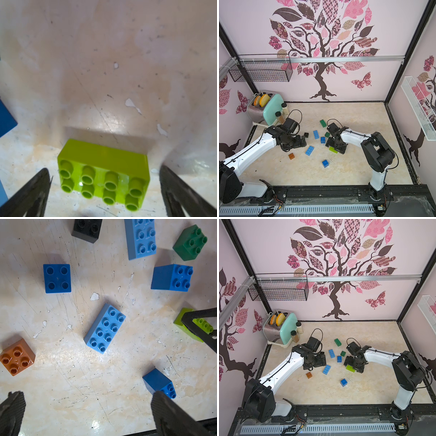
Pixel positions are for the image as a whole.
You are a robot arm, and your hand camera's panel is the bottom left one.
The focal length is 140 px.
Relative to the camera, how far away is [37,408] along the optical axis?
0.677 feet

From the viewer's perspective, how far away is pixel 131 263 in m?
0.21

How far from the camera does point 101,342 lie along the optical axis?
0.653 ft

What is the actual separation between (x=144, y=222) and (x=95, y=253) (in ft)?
0.23

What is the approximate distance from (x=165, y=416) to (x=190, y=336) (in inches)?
9.23

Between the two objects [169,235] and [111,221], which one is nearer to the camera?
[111,221]

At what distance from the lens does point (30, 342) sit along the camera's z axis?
17.7 cm

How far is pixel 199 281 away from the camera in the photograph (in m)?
0.27

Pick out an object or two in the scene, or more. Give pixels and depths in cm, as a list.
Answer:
- black brick [88,224]: 15.2 cm
- light blue oblong brick [105,328]: 19.6 cm
- brown brick [16,356]: 15.3 cm
- blue square brick [56,278]: 15.3 cm

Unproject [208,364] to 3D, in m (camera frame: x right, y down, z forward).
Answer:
(0.210, 0.075, 0.337)

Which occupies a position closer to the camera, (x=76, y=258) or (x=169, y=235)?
(x=76, y=258)

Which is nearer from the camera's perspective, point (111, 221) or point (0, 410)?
point (0, 410)

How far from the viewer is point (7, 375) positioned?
17.6 cm

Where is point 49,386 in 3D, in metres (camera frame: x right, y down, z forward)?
(-0.093, 0.088, 0.205)

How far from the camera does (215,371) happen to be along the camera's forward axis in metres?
0.35

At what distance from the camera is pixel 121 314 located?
0.656ft

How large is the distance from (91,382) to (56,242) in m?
0.20

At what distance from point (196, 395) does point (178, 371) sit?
0.09m
